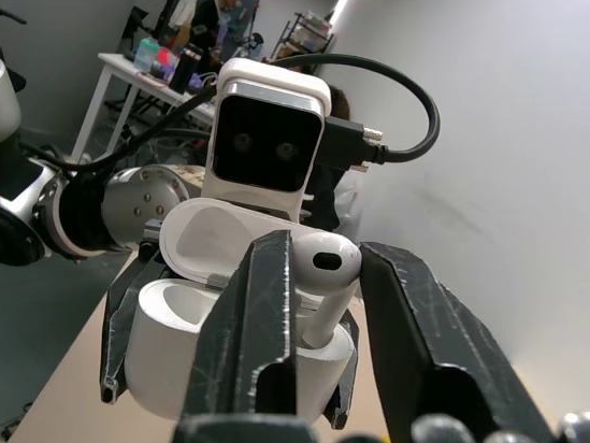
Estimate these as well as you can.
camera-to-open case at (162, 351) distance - 9.5 centimetres
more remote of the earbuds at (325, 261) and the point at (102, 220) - The point at (102, 220)
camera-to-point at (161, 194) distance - 26.0 centimetres
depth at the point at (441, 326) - 6.4 centimetres
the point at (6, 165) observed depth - 28.9 centimetres
